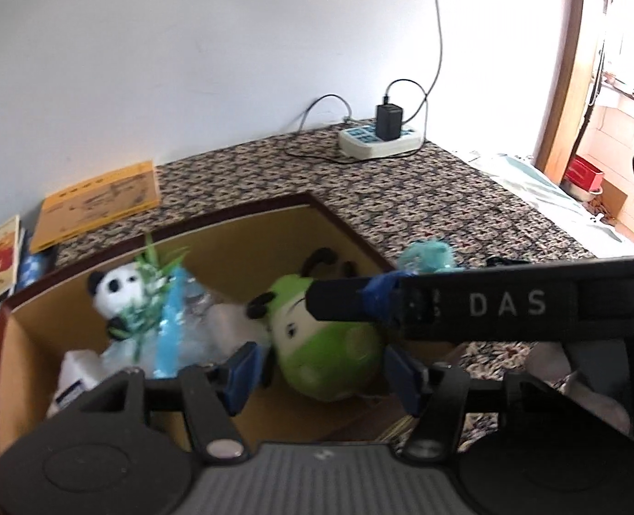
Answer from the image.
Judging from the image, how far is the green plush located at (x=316, y=347) from the patterned cloth located at (x=408, y=191)? Round it. Tell me briefly. Looks like 0.38 meters.
Judging from the image, how far is the power strip located at (x=380, y=143) from the blue-wrapped bouquet located at (x=172, y=324)? Round it. Tell me briefly. Looks like 0.51 meters.
Judging from the image, how far is the yellow booklet located at (x=96, y=202) from point (x=595, y=174)? Round it. Tell me briefly. Looks like 2.19 meters.
Judging from the image, how far is the panda plush located at (x=114, y=290) from the open cardboard box located at (x=234, y=215)? Round it. Tell me briefly. Looks like 0.13 meters.
